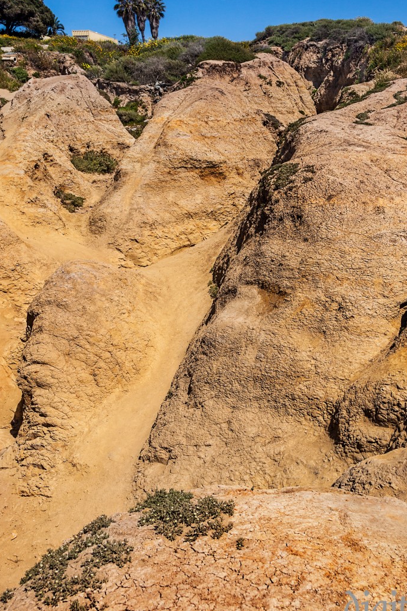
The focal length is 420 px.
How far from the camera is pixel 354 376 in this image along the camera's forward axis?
28.0 ft

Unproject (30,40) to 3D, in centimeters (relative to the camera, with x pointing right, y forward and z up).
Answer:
(-1468, 3613, 2251)

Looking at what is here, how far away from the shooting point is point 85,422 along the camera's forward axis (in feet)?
37.4

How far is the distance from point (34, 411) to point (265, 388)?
6056mm

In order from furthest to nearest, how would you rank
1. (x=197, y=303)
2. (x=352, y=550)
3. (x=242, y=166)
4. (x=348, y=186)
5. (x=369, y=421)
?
(x=242, y=166), (x=197, y=303), (x=348, y=186), (x=369, y=421), (x=352, y=550)

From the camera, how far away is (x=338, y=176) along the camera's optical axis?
11543mm

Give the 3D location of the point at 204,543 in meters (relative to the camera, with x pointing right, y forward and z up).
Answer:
(0.03, 5.67, -3.16)

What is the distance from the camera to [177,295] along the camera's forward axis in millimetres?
15285

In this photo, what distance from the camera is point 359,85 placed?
20116 millimetres

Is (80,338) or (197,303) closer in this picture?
(80,338)

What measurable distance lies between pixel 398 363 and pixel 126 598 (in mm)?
5862

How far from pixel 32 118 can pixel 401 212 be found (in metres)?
16.7

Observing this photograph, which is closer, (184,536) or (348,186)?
(184,536)

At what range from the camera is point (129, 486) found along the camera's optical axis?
9.92 m

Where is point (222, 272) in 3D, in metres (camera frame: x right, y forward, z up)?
(0.69, 15.09, 1.20)

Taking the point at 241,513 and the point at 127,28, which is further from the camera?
the point at 127,28

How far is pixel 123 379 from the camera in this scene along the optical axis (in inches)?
489

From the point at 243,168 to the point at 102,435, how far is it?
1350 centimetres

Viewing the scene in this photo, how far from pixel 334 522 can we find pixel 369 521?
0.45 meters

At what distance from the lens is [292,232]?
37.6 feet

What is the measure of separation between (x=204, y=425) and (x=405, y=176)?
856 cm

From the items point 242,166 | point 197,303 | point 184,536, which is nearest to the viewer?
point 184,536

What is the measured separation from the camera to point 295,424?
8667 millimetres
